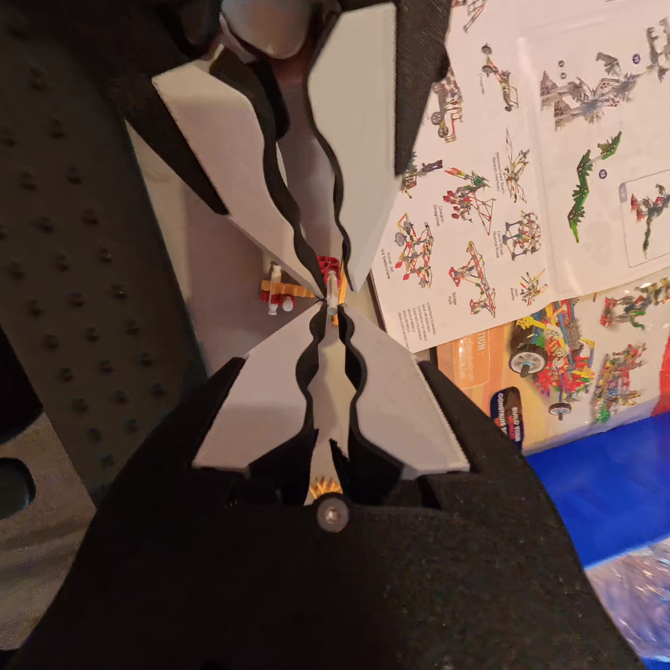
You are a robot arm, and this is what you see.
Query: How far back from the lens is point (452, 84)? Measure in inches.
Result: ~7.0 in
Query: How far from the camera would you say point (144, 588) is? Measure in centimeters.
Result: ~4.2 cm
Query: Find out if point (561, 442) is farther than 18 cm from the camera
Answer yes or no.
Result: yes
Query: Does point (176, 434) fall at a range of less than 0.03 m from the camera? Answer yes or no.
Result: no
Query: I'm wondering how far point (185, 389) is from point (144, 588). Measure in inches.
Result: ~6.6 in
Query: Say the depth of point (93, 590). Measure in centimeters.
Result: ~4.5 cm
